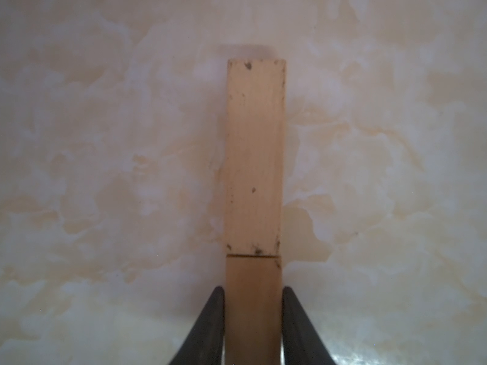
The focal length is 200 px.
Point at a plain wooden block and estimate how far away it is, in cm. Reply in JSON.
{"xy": [253, 316], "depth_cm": 7.9}
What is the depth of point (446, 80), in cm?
9.5
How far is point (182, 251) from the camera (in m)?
0.100
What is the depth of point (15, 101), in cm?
10.2
